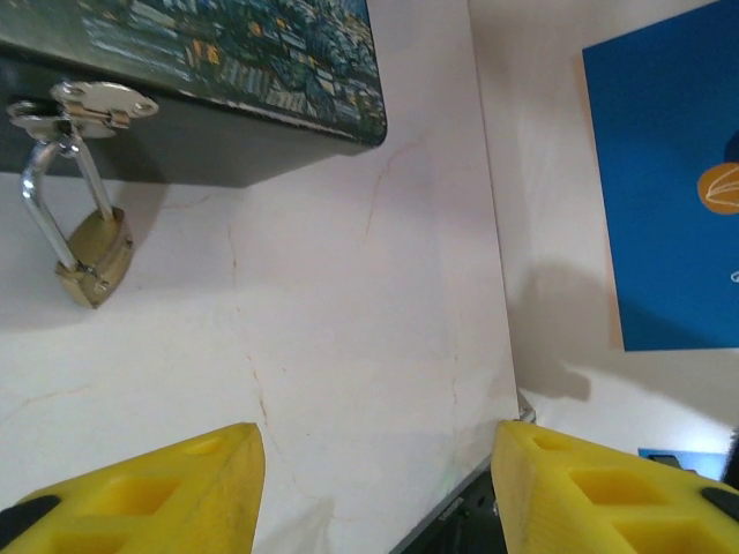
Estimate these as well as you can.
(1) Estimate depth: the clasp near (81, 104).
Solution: About 10.3 centimetres from the camera.
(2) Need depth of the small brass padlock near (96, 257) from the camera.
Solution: It's 14.7 centimetres away.
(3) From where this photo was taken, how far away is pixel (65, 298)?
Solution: The depth is 16.1 centimetres.
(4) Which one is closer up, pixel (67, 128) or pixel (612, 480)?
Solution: Pixel (612, 480), by the look of it.
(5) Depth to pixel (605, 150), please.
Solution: Close to 60.8 centimetres.
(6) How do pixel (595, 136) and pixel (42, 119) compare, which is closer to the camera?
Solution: I'd say pixel (42, 119).
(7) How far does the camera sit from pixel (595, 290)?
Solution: Its depth is about 61.2 centimetres.
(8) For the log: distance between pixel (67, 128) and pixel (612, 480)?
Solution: It comes to 14.0 centimetres.
